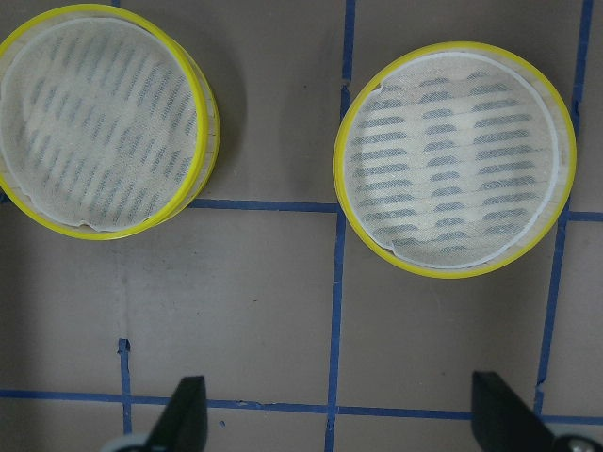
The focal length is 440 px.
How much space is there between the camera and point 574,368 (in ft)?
1.621

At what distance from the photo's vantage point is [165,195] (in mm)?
448

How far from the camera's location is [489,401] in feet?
0.435

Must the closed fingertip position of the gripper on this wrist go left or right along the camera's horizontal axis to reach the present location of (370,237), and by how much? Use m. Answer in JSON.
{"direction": "right", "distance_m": 0.052}

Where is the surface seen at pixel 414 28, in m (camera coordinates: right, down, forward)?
(0.110, -0.200, 0.446)

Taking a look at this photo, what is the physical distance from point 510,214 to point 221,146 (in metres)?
0.309

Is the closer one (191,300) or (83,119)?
(83,119)

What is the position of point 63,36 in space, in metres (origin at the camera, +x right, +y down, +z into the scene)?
(-0.236, -0.181, 0.420)

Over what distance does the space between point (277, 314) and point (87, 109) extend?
11.67 inches

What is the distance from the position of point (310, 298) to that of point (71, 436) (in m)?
0.343

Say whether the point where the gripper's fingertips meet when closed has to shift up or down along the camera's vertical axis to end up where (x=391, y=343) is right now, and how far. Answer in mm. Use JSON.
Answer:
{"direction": "down", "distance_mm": 77}

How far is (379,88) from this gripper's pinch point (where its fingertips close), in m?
0.326

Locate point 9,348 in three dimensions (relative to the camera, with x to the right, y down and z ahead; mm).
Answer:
(-354, 150, 515)

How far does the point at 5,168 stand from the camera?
42.7cm

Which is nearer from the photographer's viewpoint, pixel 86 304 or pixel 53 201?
pixel 53 201

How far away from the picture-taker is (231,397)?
514 mm

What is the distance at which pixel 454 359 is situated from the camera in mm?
498

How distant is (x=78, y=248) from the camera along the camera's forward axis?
493 millimetres

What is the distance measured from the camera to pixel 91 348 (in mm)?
511

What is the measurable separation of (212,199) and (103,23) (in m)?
0.199

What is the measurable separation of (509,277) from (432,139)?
178mm

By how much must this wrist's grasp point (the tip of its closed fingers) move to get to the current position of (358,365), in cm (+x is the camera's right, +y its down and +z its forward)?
(4.8, 10.5, 34.3)

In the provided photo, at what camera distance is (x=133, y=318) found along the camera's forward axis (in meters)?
0.504

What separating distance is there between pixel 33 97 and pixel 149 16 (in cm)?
14.3

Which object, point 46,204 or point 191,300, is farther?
point 191,300
